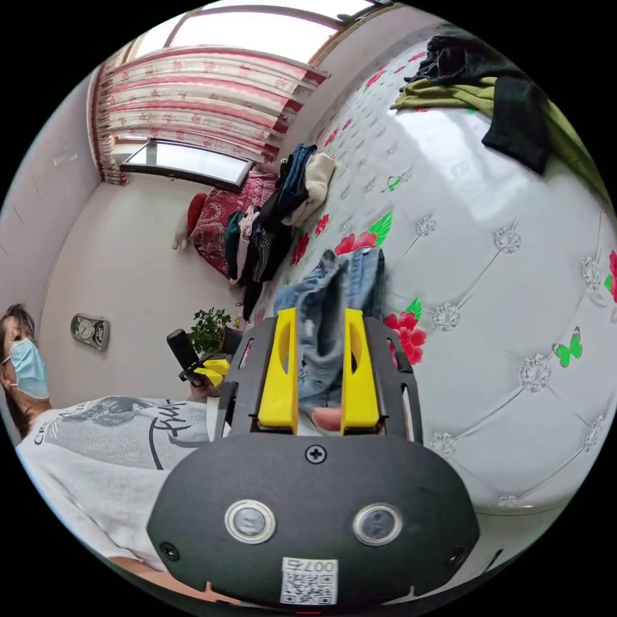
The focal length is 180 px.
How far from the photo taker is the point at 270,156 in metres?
1.20

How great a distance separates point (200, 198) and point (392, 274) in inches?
70.57

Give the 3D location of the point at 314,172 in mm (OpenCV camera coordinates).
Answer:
(18, -509, 533)

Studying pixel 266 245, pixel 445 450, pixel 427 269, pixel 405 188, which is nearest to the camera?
pixel 445 450

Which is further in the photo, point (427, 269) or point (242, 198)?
point (242, 198)

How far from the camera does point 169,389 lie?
4.109ft

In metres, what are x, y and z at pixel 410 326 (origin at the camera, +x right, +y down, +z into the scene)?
(0.128, 0.015, 0.210)

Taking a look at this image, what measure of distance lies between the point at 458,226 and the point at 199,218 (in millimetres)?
1694

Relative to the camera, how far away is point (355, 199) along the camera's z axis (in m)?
0.39

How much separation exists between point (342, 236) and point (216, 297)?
1499 millimetres

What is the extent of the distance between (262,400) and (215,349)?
1.28 meters

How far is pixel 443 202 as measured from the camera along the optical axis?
18.5cm

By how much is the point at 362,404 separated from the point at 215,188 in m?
1.87

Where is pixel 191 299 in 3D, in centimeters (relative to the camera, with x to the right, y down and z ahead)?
(-108.4, -13.6, 145.8)

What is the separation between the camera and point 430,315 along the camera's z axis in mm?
187

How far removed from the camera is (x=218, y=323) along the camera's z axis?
1207 mm

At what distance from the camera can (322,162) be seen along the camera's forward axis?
530 mm

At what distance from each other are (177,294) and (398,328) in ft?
5.86

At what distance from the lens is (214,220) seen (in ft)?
4.05

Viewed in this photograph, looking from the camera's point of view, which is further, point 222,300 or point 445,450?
point 222,300

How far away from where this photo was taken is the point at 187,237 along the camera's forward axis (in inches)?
54.11

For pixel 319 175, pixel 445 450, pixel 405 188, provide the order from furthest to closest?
pixel 319 175 → pixel 405 188 → pixel 445 450

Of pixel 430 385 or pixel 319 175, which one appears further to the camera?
pixel 319 175
